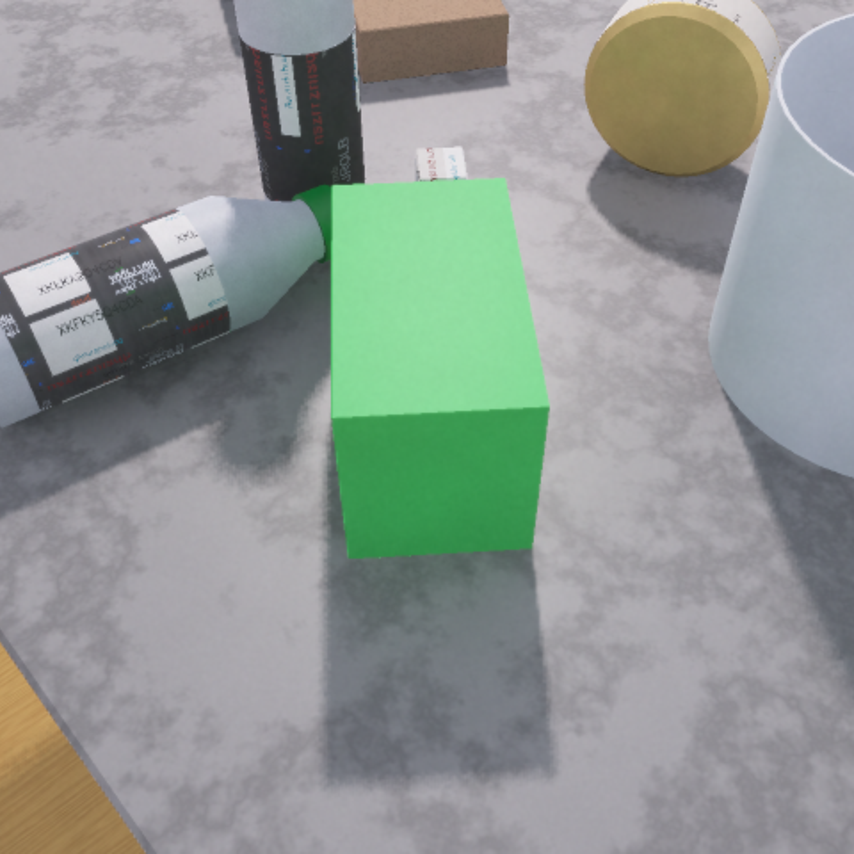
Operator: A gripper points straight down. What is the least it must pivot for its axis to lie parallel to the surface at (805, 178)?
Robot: around 0°
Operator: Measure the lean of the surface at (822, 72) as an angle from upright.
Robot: around 0°
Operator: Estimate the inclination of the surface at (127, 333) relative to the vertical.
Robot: around 15°
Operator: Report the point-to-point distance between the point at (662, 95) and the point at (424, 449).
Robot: around 24.6 cm
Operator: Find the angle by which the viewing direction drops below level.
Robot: around 49°
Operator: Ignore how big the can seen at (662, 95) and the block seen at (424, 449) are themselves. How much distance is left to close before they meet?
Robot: around 12.8 cm
